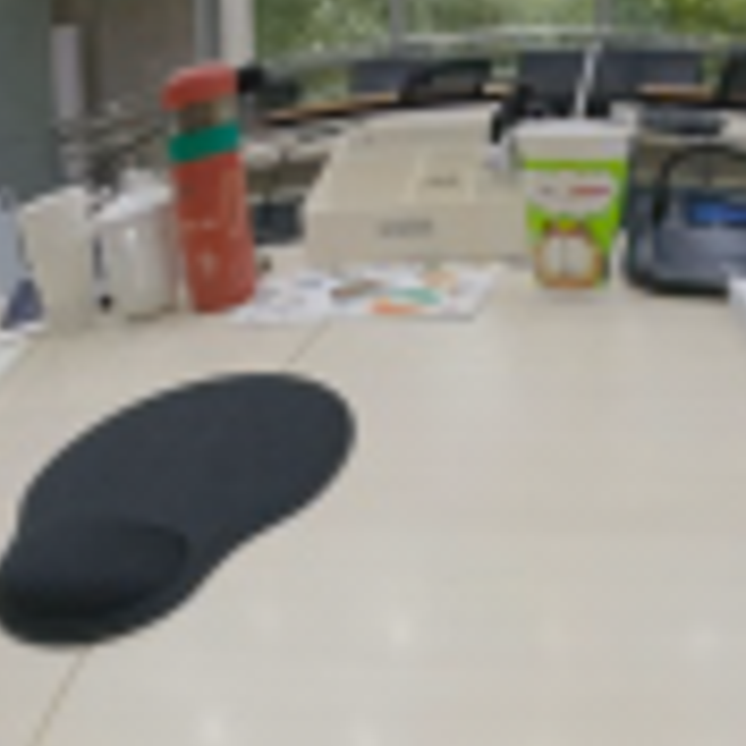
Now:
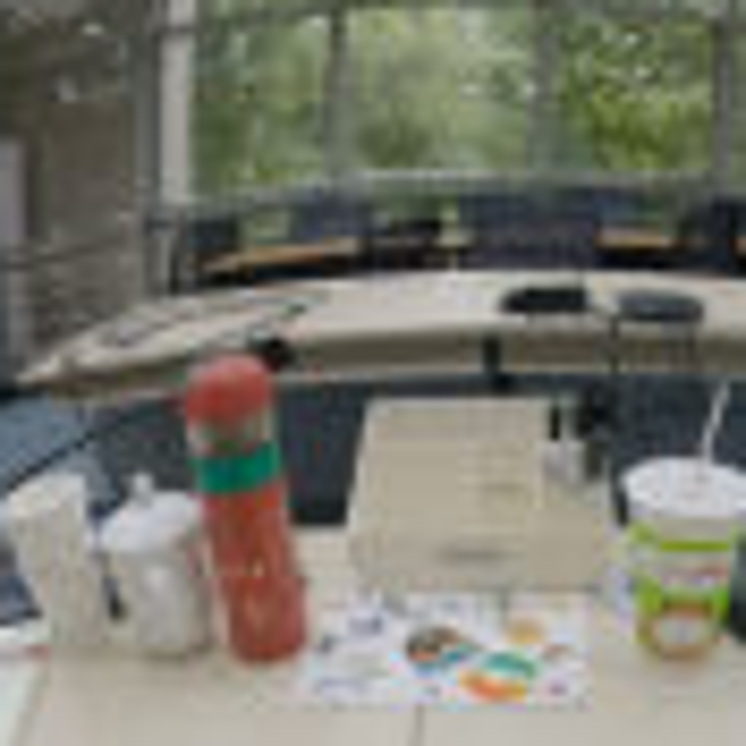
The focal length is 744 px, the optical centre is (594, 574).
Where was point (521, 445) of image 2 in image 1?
[466, 150]
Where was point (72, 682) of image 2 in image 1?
[57, 347]
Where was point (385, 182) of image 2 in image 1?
[447, 45]
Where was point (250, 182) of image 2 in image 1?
[314, 53]
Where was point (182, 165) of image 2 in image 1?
[242, 37]
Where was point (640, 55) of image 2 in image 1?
out of view
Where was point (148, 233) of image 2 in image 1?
hidden
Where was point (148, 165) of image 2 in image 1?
[208, 39]
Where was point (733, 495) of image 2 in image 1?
[611, 132]
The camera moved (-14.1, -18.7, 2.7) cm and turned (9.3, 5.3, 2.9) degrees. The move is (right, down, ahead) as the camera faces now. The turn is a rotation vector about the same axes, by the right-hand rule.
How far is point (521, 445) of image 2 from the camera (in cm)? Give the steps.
Same point in image 1: (466, 150)
Lens distortion: too large to triangulate
Depth by eye ≈ 65.9 cm
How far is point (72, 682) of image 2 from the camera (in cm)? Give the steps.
Same point in image 1: (57, 347)
Lens distortion: too large to triangulate
Depth by eye ≈ 48.3 cm
